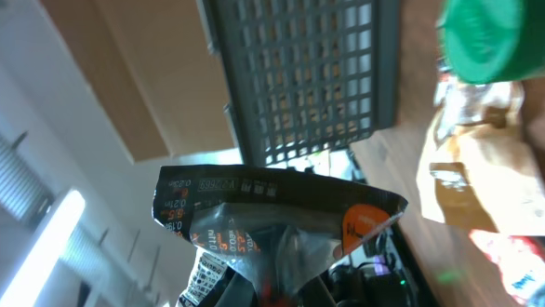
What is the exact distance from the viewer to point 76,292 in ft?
7.175

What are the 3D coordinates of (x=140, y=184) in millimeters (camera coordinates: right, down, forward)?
(-1068, 253, 2468)

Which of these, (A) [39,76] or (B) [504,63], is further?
(A) [39,76]

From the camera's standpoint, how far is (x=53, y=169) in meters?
2.261

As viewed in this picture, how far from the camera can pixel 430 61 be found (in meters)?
0.372

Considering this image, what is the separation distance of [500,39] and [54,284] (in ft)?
9.015

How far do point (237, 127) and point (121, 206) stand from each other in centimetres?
238.4

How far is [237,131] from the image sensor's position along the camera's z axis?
497mm

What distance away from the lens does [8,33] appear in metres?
2.077

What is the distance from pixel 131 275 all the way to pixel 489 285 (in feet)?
8.709

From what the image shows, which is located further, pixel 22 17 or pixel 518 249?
pixel 22 17

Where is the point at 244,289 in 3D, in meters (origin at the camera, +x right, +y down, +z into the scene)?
(-0.006, 0.031, 0.068)

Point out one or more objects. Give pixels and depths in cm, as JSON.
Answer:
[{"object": "crumpled dark foil packet", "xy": [262, 219], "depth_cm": 7.9}]

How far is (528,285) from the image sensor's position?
0.727ft

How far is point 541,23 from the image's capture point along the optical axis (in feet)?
0.437

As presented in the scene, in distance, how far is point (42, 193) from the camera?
2.125m

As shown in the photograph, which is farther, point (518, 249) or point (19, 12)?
point (19, 12)

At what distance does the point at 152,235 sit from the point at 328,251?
2720 mm
